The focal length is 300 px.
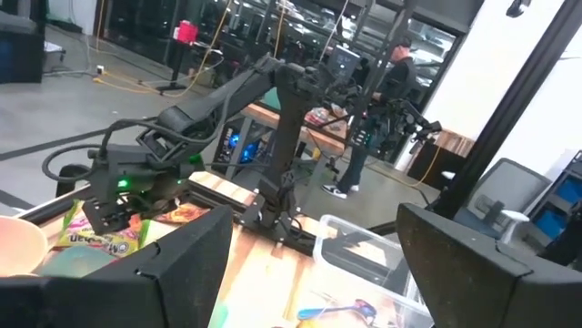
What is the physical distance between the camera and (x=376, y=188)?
4081 millimetres

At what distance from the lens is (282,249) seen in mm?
738

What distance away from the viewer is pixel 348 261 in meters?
0.693

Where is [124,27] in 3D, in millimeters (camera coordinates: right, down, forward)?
(-2910, -2395, 5032)

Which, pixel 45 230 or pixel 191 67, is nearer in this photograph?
pixel 45 230

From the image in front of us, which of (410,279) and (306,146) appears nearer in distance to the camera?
(410,279)

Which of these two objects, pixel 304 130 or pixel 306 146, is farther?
pixel 306 146

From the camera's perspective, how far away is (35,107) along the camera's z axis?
2693 mm

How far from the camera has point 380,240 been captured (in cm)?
65.7

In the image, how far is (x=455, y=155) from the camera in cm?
447.2

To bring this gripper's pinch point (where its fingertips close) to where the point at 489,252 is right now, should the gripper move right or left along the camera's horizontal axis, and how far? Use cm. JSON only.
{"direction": "right", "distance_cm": 3.6}

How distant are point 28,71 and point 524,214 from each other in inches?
198.41

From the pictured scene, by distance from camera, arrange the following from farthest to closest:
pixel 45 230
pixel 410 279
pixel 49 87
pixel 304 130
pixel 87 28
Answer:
pixel 87 28 → pixel 49 87 → pixel 304 130 → pixel 410 279 → pixel 45 230

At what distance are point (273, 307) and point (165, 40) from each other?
17.817ft

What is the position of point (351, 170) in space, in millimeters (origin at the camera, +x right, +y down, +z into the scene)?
(675, 46, 3396)

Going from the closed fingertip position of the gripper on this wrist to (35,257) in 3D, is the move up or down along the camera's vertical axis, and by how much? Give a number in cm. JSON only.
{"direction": "down", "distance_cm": 10.6}

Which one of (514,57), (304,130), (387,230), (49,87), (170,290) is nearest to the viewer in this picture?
(170,290)

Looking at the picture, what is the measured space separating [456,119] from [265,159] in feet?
9.948

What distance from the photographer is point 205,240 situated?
0.079 meters

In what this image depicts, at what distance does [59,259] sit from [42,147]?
2407 millimetres

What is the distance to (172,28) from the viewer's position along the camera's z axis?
190.38 inches

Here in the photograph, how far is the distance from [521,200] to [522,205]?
0.041 metres

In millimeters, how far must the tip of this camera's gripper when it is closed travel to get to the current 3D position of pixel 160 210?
471

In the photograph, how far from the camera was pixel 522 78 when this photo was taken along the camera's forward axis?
21.72 inches

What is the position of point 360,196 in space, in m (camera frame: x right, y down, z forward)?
(0.829, 0.360, 3.608)

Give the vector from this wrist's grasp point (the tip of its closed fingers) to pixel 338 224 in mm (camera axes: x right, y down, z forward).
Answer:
(91, 108, 542)

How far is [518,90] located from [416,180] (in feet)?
14.997
